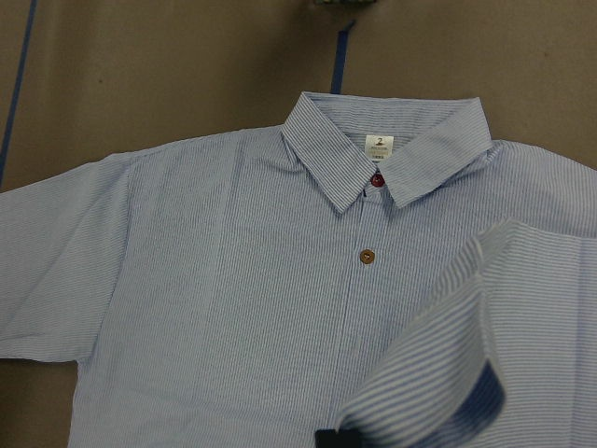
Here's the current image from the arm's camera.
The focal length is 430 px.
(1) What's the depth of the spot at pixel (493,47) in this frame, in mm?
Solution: I'd say 395 millimeters.
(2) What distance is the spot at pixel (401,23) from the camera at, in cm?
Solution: About 41.8 centimeters.
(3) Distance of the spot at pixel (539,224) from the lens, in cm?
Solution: It's about 36.6 centimeters away.
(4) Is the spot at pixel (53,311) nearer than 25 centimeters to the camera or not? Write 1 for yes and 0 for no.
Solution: 0
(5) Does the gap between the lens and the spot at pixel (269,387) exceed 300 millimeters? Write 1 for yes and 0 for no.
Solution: 1
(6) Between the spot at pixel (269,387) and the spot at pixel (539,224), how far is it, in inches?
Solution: 11.0 inches
